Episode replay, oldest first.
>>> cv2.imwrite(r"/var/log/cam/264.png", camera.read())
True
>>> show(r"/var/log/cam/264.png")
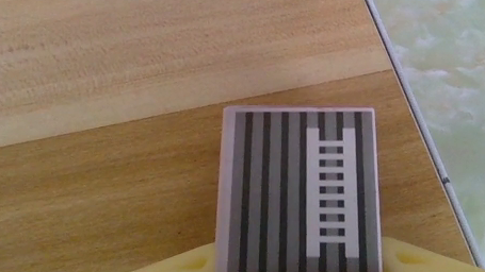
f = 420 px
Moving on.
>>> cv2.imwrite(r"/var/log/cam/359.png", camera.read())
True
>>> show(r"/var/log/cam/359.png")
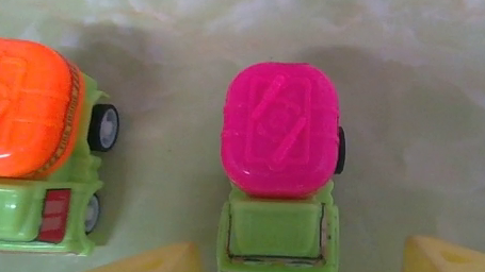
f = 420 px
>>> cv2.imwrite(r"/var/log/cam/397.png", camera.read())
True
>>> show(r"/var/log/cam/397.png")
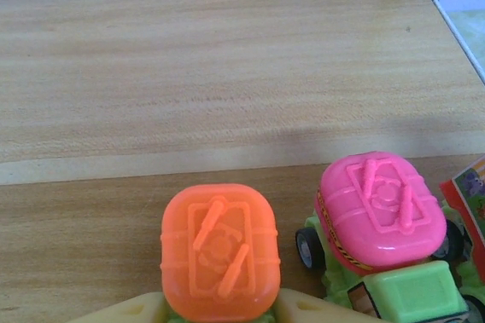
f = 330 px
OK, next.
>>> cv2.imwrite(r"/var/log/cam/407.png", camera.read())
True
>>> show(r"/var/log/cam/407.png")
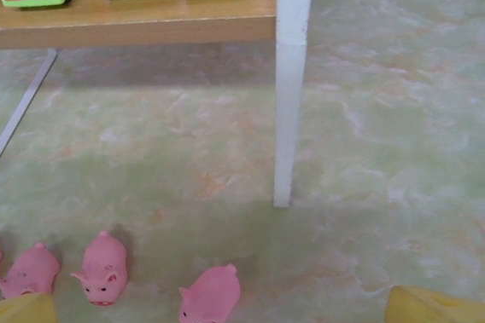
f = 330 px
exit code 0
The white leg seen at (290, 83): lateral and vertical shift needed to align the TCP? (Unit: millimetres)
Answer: Right 33 millimetres, then up 48 millimetres.
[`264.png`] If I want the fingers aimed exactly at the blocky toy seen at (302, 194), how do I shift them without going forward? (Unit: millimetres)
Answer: Left 1 millimetre, then up 30 millimetres.
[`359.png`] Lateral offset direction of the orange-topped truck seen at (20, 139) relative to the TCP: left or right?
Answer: Left.
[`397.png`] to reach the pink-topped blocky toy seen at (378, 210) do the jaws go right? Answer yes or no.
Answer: Yes.
